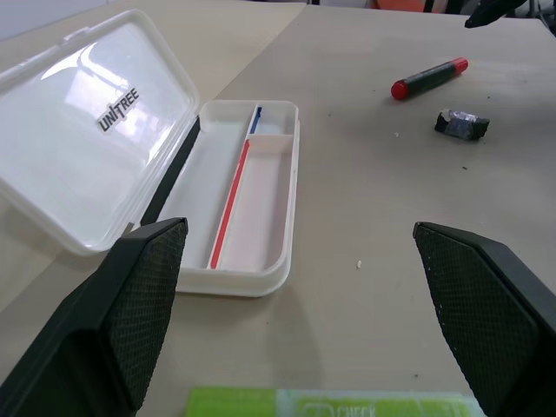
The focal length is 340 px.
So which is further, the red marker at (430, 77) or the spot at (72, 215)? The red marker at (430, 77)
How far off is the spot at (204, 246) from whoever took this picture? 21.2 cm
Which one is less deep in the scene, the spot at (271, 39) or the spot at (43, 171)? The spot at (43, 171)
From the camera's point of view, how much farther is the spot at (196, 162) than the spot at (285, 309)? 9.3 cm
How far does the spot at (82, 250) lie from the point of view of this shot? 17.1 cm
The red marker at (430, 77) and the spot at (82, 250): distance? 35.7 cm
